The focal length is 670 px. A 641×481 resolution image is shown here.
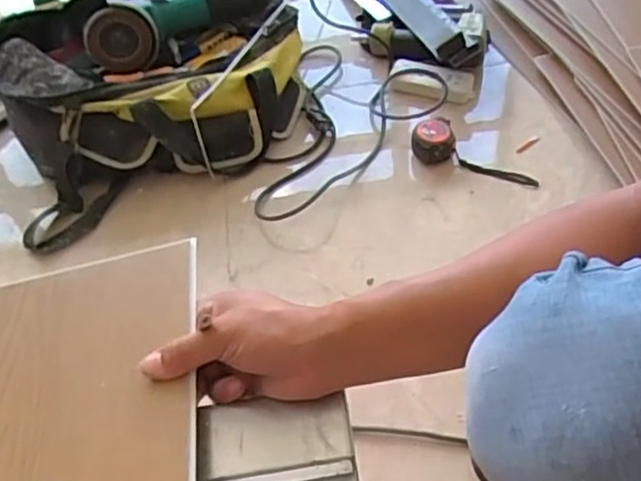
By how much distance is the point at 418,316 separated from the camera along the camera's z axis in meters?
0.45

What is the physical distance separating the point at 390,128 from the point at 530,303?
722mm

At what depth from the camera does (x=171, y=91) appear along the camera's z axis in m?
0.92

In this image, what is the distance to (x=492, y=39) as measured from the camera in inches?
42.55

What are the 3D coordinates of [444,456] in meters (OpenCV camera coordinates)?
(0.135, 0.233, 0.713)

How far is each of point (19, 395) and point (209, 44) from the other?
0.70 m

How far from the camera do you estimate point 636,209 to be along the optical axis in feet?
1.38

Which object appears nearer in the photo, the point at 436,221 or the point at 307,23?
the point at 436,221

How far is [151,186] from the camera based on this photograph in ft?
3.17

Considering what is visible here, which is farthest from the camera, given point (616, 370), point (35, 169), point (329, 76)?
point (329, 76)

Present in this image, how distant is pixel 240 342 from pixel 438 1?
866mm

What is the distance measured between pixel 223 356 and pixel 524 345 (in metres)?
0.23

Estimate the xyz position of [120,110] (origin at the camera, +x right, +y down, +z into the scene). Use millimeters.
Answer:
(-271, -177, 925)

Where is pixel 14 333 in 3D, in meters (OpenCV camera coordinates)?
(-0.232, 0.071, 0.525)

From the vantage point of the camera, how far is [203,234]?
93.2 cm

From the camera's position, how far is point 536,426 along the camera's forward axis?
0.27m

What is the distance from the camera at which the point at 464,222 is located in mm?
902

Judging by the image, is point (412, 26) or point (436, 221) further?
point (412, 26)

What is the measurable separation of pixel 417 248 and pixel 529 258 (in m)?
0.45

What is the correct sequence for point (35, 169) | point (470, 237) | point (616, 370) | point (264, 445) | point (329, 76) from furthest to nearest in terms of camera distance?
point (329, 76)
point (35, 169)
point (470, 237)
point (264, 445)
point (616, 370)

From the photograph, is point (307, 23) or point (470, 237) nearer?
point (470, 237)

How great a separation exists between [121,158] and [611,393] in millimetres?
821

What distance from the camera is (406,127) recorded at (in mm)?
1001
